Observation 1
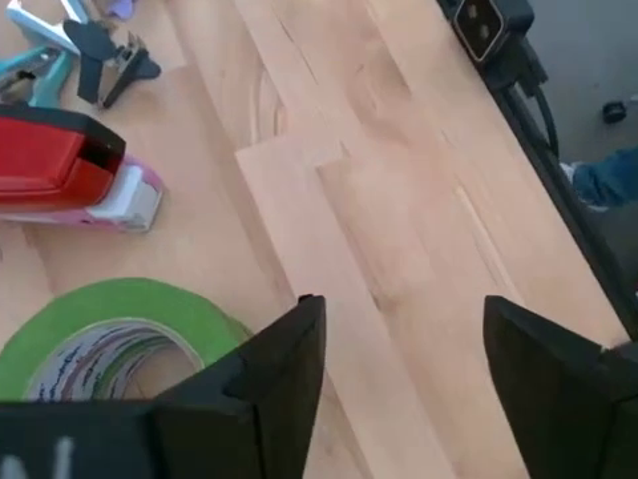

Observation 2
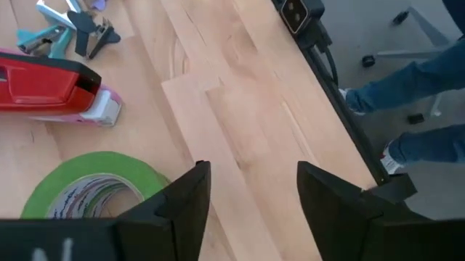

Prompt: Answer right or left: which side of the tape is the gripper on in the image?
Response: Right.

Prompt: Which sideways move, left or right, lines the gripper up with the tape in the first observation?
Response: Left.

